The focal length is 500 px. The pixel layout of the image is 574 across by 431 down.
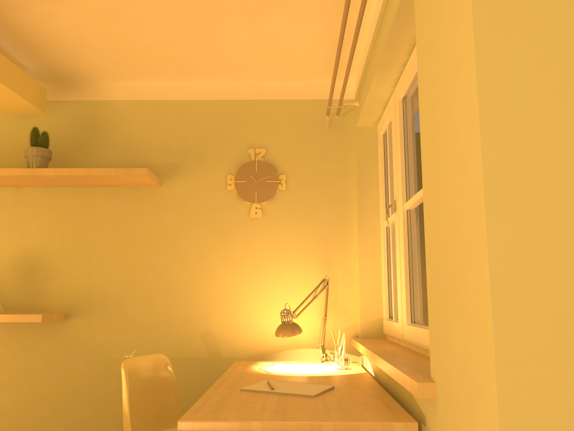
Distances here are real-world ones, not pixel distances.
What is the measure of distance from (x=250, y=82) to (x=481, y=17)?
87.3 inches

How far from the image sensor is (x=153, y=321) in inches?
115

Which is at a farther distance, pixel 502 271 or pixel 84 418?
pixel 84 418

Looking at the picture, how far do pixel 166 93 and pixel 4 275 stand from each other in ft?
4.84

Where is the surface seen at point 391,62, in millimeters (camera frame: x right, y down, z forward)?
(466, -683, 2216)

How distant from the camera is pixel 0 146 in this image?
311 centimetres

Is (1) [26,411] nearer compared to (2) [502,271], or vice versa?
(2) [502,271]

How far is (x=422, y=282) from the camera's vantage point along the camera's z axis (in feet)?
6.73

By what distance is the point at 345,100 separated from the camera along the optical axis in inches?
123

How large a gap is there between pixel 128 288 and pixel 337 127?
63.2 inches

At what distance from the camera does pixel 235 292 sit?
294 cm

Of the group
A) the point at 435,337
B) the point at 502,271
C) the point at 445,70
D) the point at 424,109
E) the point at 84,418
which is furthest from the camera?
the point at 84,418

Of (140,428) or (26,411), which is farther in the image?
(26,411)

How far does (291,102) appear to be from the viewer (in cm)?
313

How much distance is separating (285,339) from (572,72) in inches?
86.8

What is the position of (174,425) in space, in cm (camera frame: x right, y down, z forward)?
(-56, 104, 246)

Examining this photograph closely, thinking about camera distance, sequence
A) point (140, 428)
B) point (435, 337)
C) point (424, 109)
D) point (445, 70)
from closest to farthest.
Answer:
point (445, 70) < point (435, 337) < point (424, 109) < point (140, 428)

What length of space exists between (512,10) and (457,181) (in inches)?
14.8

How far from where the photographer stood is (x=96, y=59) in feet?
9.29

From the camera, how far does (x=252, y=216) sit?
3.01 meters

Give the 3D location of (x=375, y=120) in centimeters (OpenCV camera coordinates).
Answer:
(52, -56, 293)

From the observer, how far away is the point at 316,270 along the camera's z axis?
2956 mm

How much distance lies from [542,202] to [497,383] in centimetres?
36
